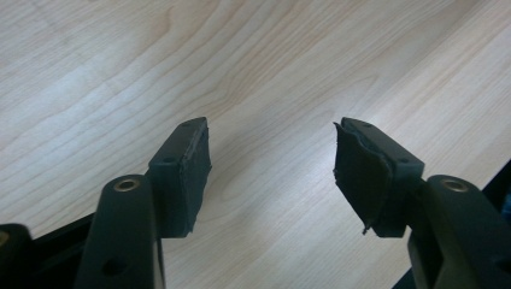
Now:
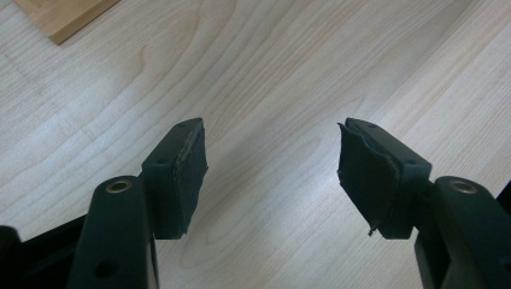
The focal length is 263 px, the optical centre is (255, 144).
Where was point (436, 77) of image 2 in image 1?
[446, 63]
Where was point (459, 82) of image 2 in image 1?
[466, 70]
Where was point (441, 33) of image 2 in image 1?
[454, 21]
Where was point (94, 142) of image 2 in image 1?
[118, 96]
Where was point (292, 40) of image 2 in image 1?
[313, 15]
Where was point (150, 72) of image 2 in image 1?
[175, 33]
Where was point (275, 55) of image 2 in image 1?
[296, 28]
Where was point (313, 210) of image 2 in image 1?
[323, 177]
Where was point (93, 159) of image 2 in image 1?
[116, 112]
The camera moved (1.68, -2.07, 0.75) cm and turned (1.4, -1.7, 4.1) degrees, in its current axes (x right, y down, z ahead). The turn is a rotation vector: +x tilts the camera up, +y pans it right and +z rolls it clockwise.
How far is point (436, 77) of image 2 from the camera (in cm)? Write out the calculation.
Match in image 1: (446, 63)
Lens distortion: small
Corrected for the turn = (446, 63) rotated by (-1.4, 1.7, -4.1) degrees = (450, 54)
Disparity in y = 54 - 77 = -23 px
Pixels from centre = 54 - 144 = -90 px
Depth = (focal length * move down - pixels from centre * move ahead) / disparity = (263 * (-2.07) - (-90) * 0.75) / (-23) = (-544.41 - (-67.5)) / (-23) = -476.91 / (-23) = 20.7 cm
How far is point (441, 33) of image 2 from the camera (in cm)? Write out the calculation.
Match in image 1: (454, 21)
Lens distortion: small
Corrected for the turn = (454, 21) rotated by (-1.4, 1.7, -4.1) degrees = (455, 12)
Disparity in y = 12 - 33 = -21 px
Pixels from centre = 12 - 144 = -132 px
Depth = (focal length * move down - pixels from centre * move ahead) / disparity = (263 * (-2.07) - (-132) * 0.75) / (-21) = (-544.41 - (-99)) / (-21) = -445.41 / (-21) = 21.2 cm
